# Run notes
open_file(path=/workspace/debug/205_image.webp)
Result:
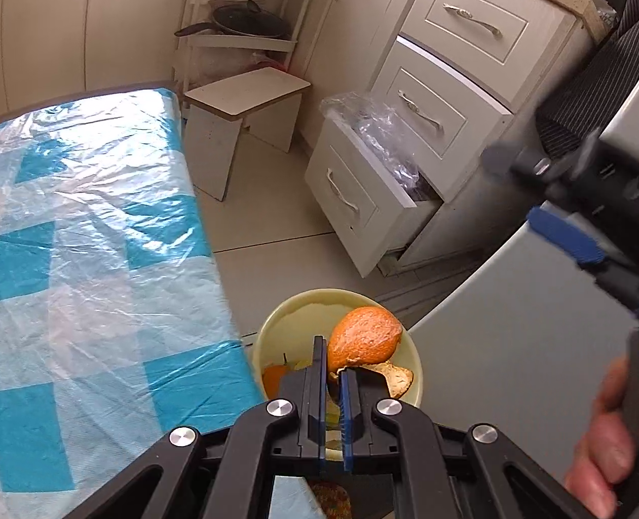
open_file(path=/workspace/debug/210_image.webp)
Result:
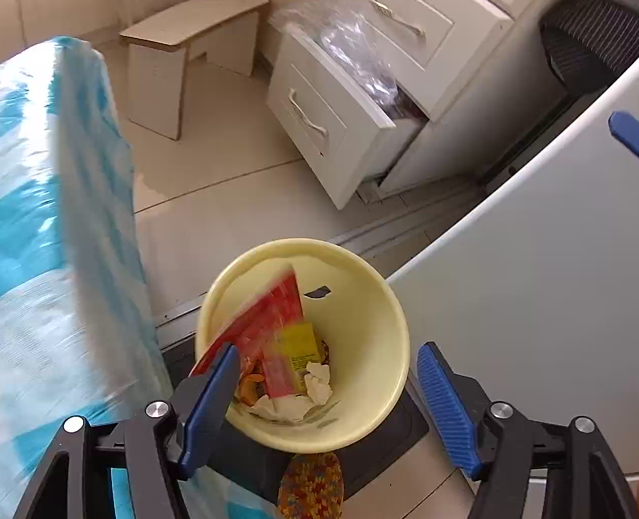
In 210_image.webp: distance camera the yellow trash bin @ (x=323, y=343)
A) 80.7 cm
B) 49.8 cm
B
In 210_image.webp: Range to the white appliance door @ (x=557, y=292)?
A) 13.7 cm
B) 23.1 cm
B
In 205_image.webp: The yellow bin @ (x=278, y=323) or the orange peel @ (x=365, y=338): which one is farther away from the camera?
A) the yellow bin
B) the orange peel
A
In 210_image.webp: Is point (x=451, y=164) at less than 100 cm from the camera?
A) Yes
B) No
A
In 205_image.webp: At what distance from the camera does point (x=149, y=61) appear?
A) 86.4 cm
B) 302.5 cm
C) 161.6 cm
A
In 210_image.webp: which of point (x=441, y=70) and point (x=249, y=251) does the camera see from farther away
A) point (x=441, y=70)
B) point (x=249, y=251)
A
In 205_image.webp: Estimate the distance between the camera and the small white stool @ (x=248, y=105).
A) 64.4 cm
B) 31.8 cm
A
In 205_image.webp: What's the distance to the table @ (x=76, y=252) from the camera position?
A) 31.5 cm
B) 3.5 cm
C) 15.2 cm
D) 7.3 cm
C
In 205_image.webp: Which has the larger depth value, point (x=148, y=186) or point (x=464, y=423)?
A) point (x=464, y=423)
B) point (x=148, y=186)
A
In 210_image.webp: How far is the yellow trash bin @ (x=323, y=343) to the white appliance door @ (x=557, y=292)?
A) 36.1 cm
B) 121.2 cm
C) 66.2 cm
A
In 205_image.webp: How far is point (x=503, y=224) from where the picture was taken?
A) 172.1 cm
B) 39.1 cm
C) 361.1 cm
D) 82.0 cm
D
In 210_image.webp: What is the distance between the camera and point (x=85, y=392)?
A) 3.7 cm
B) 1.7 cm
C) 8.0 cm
C
